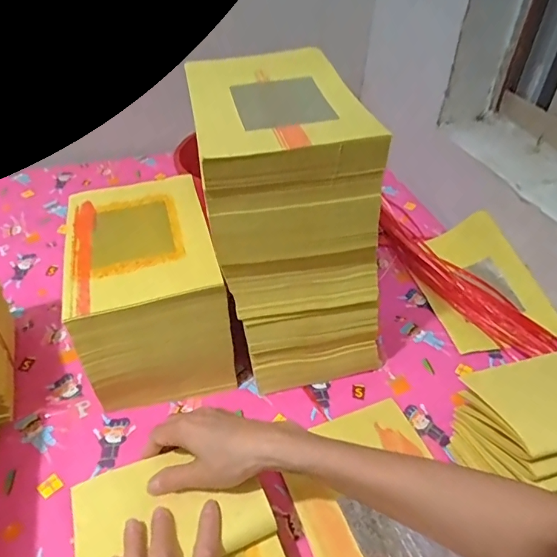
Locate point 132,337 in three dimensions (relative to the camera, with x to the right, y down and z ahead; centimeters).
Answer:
(-15.4, 6.2, 47.9)

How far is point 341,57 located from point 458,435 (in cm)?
102.7

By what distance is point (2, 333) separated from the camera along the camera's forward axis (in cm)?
55.2

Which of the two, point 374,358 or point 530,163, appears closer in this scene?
point 374,358

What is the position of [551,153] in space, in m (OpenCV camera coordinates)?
(0.444, -0.203, 0.742)

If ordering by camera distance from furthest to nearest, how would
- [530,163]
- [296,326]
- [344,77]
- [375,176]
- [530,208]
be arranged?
[344,77] > [530,163] > [530,208] > [296,326] > [375,176]

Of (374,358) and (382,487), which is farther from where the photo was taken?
(374,358)

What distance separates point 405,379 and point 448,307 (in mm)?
149

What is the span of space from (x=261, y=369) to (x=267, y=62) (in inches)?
13.71

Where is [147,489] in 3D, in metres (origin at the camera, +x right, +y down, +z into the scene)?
(-0.118, 0.191, 0.412)

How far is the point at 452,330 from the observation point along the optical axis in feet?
2.113

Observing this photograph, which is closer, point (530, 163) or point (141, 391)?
point (141, 391)

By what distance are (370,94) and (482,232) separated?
0.575m

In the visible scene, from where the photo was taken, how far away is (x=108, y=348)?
475 mm

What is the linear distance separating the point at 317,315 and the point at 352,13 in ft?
3.093

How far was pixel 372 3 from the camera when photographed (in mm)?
1039

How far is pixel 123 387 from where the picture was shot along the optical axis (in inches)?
20.01

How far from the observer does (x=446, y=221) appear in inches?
31.75

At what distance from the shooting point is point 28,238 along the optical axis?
774 millimetres

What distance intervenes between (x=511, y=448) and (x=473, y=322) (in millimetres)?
261

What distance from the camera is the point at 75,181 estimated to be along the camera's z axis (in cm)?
91.1

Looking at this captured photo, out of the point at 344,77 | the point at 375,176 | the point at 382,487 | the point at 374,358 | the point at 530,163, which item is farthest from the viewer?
the point at 344,77

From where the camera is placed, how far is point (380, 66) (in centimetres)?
105.2
